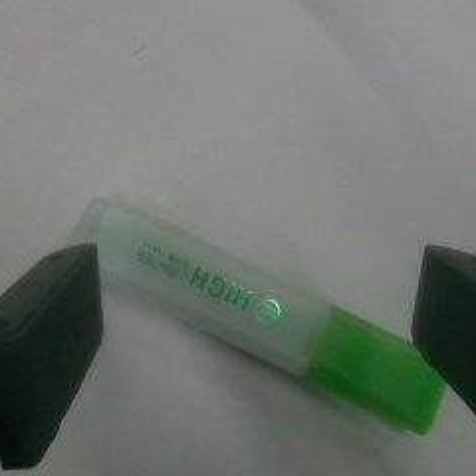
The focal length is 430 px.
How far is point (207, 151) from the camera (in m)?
0.153
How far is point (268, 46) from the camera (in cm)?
16.2
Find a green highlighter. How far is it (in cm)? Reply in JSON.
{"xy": [250, 310], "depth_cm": 12.7}
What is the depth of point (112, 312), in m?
0.140
